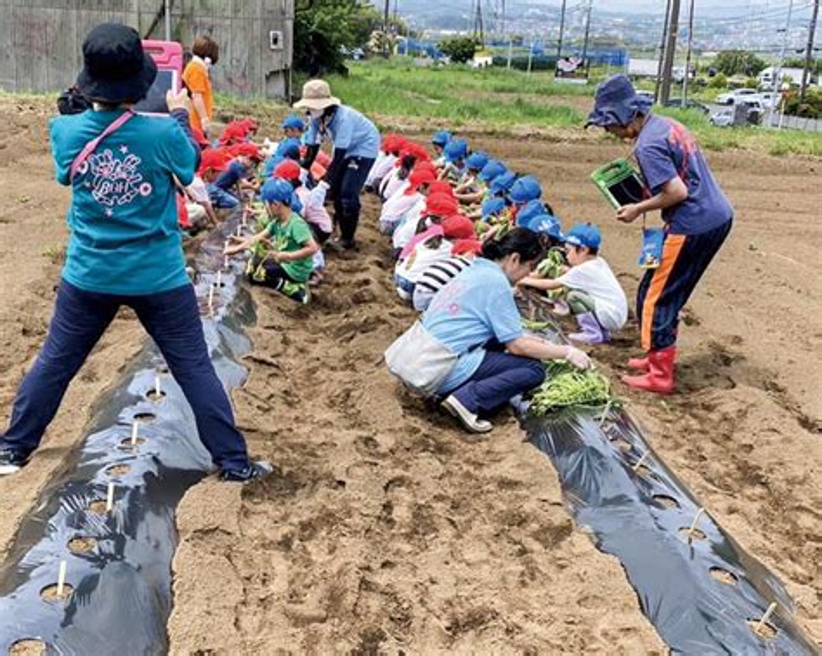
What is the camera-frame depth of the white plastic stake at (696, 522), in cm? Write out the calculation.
Edges: (704, 508), (688, 542)
Physical span across the view: about 13.9 cm
Apparent span = sqrt((704 - 688)^2 + (542 - 508)^2) = 38 px
Focal length: about 950 px
Distance from the camera = focal length * physical span / apparent span = 950 * 13.9 / 38 = 347.5 cm
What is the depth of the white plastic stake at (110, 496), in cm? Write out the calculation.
Edges: (111, 481), (108, 511)
Physical span across the view: about 10.6 cm
Apparent span = sqrt((111 - 108)^2 + (511 - 481)^2) = 30 px
Distance from the camera = focal length * physical span / apparent span = 950 * 10.6 / 30 = 335.7 cm
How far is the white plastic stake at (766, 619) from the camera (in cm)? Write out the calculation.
Edges: (777, 603), (755, 630)
Physical span across the view: about 10.9 cm
Apparent span = sqrt((777 - 755)^2 + (630 - 603)^2) = 35 px
Distance from the camera = focal length * physical span / apparent span = 950 * 10.9 / 35 = 295.9 cm
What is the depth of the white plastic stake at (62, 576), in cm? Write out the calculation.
Edges: (64, 560), (59, 596)
Physical span across the view: about 10.8 cm
Apparent span = sqrt((64 - 59)^2 + (596 - 560)^2) = 36 px
Distance from the camera = focal length * physical span / apparent span = 950 * 10.8 / 36 = 285.0 cm
